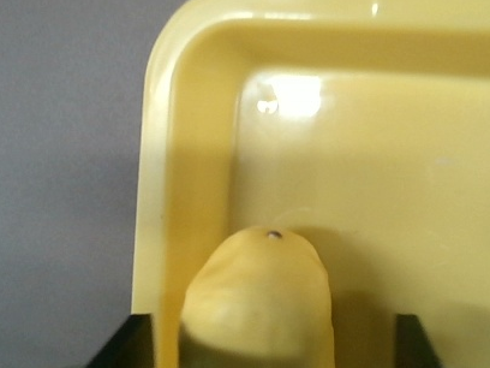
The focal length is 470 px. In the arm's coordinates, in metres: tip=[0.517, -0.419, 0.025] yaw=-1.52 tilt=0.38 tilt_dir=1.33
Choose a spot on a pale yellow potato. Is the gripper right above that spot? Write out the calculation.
Pale yellow potato: pixel (258, 349)
Going straight down, the gripper lands at: (274, 349)
Offset right in the picture: about -0.001 m
Offset up in the picture: about 0.003 m
Picture right, in the arm's axes = (cos(yaw), sin(yaw)) = (cos(-1.52), sin(-1.52)) = (0.051, -0.999)
Picture up, in the arm's axes = (-sin(yaw), cos(yaw)) = (0.999, 0.051)
Move = offset right * picture right + offset up * picture up = -0.001 * (0.051, -0.999) + 0.003 * (0.999, 0.051) = (0.003, 0.001) m
Target = tip + move = (0.517, -0.419) + (0.003, 0.001) = (0.520, -0.418) m
Length of the move = sqrt(0.003^2 + 0.001^2) = 0.003 m
Lined up (within 0.02 m)? 0.003 < 0.02, so yes
